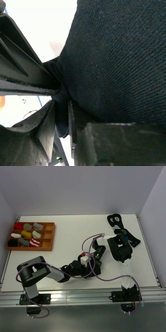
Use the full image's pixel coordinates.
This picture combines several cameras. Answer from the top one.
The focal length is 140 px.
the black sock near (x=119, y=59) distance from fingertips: 8.9 centimeters.
